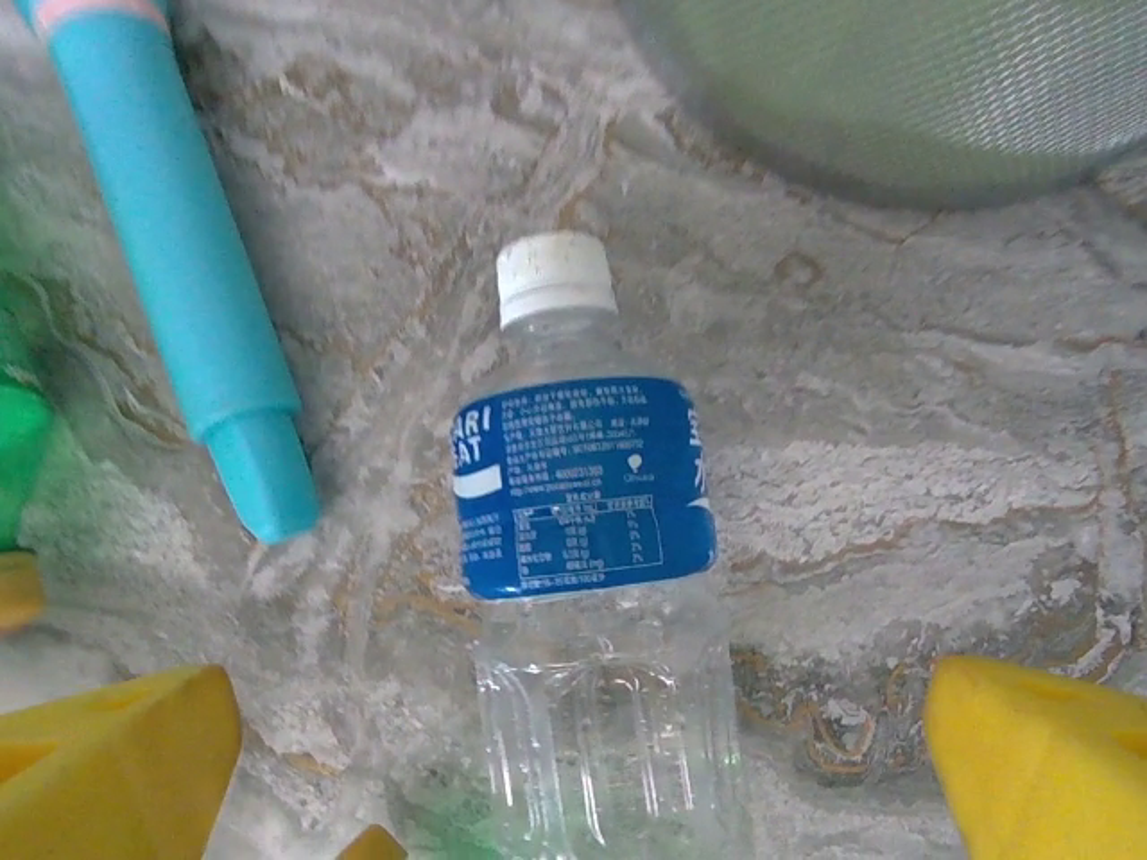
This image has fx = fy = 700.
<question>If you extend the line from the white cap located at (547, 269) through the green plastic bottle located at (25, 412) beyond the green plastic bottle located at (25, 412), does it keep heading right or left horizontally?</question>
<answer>Left</answer>
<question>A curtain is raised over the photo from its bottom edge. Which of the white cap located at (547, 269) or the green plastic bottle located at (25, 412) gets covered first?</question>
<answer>The green plastic bottle</answer>
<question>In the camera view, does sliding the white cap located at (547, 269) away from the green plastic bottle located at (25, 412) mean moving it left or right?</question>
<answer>Right</answer>
